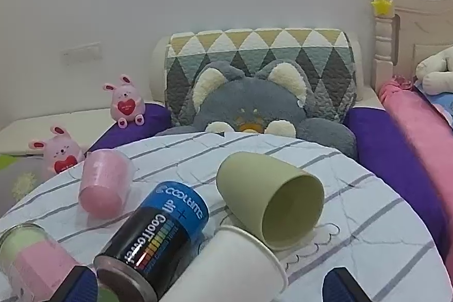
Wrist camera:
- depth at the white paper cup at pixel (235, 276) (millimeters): 210
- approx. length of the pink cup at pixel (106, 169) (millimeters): 84
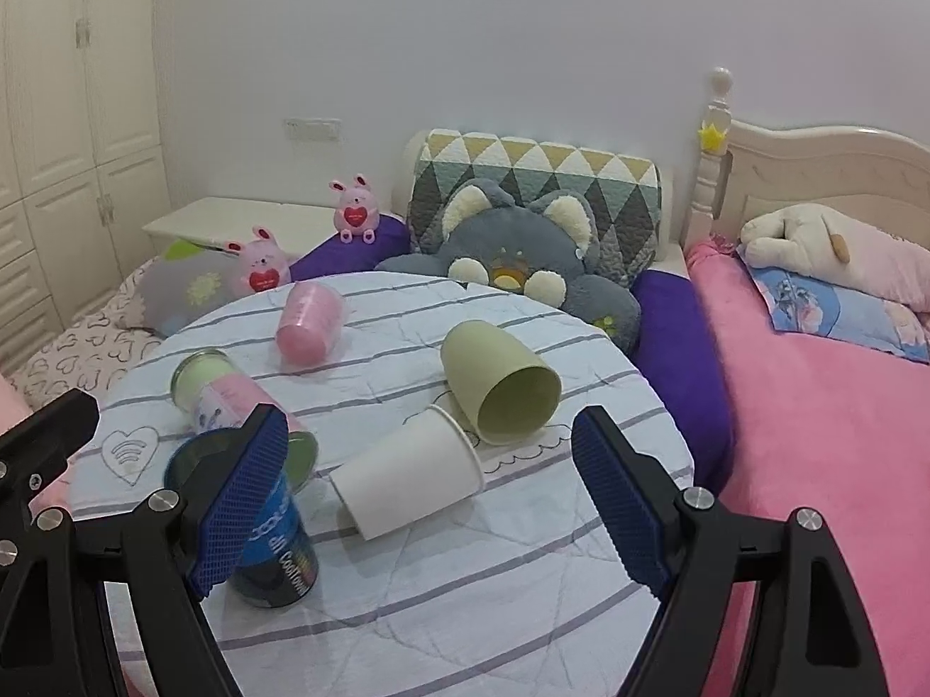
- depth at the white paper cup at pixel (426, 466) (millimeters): 257
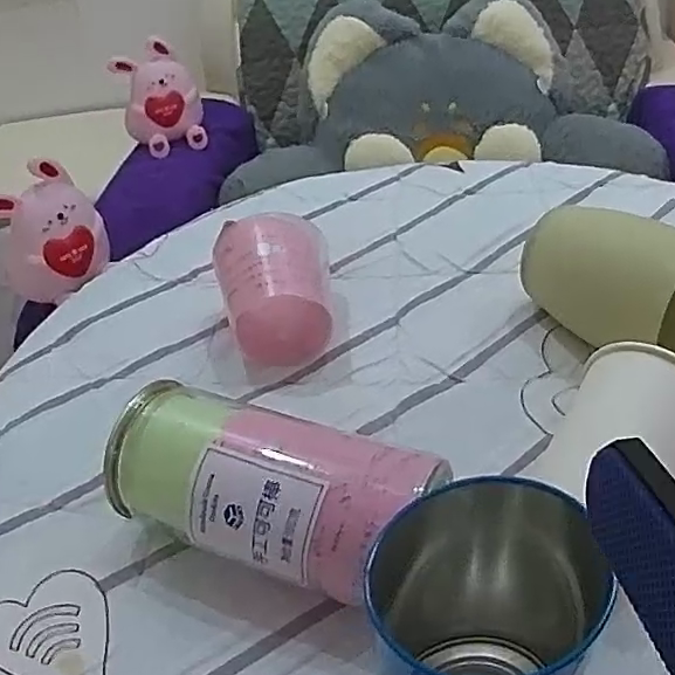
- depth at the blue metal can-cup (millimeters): 194
